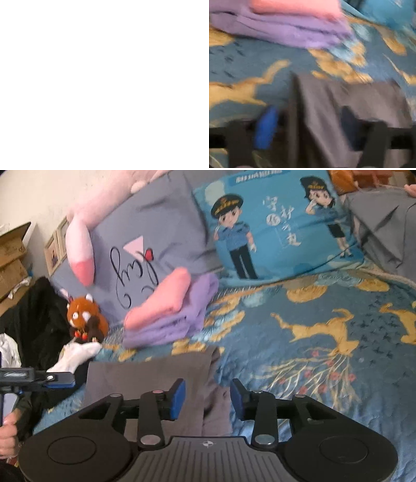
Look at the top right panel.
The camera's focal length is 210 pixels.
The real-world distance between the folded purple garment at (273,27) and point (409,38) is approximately 19.0 in.
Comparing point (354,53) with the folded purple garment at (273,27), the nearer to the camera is the folded purple garment at (273,27).
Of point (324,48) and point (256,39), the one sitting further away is point (324,48).
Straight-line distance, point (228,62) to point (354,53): 9.8 in.
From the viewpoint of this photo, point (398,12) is 22.2 in away.
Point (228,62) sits 11.3 in from the camera.
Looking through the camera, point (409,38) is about 24.4 in away.
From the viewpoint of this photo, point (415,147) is 3.0 in away.
